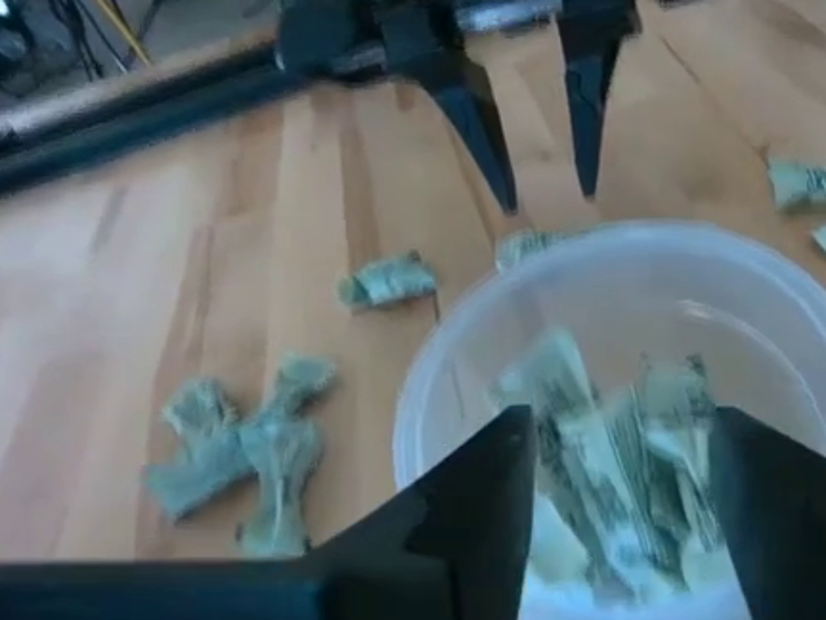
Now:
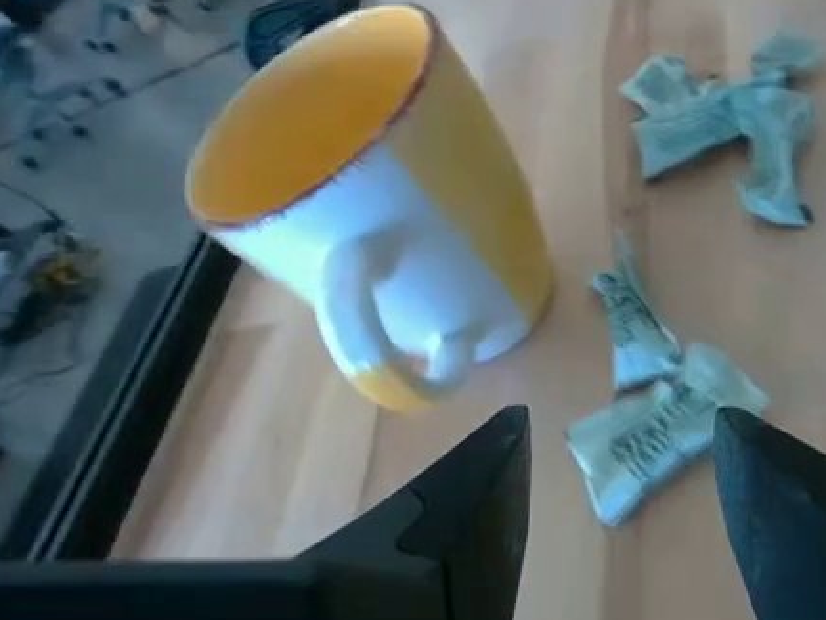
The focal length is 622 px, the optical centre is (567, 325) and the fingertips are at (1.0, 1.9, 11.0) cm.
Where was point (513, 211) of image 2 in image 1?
out of view
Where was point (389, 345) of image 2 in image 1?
out of view
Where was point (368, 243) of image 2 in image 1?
out of view
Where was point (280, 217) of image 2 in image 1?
out of view
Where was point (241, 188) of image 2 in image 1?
out of view
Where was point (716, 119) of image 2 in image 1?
[226, 459]
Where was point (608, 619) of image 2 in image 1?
out of view
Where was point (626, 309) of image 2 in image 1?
out of view
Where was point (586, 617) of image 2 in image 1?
out of view
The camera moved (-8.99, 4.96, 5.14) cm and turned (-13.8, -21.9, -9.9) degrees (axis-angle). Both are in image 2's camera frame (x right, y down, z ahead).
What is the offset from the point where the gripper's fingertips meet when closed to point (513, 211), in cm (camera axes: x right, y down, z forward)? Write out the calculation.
Same point in image 1: out of view, so can't triangulate
Estimated depth ≈ 19.7 cm
Right of the camera = (x - centre x) × depth / focal length = (513 - 567) × 19.7 / 622 = -1.7 cm
Down from the camera = (y - centre y) × depth / focal length = (211 - 325) × 19.7 / 622 = -3.6 cm
Offset = (right, down, depth) - fingertips = (-1.7, -3.6, 19.7) - (1.0, 1.9, 11.0) = (-2.7, -5.5, 8.7) cm
Between the fingers? no
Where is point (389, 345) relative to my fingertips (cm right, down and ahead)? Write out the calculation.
Same point in image 1: out of view, so can't triangulate
Estimated depth ≈ 15.4 cm
Right of the camera = (x - centre x) × depth / focal length = (389 - 567) × 15.4 / 622 = -4.4 cm
Down from the camera = (y - centre y) × depth / focal length = (345 - 325) × 15.4 / 622 = 0.5 cm
Offset = (right, down, depth) - fingertips = (-4.4, 0.5, 15.4) - (1.0, 1.9, 11.0) = (-5.4, -1.4, 4.4) cm
Between the fingers? no
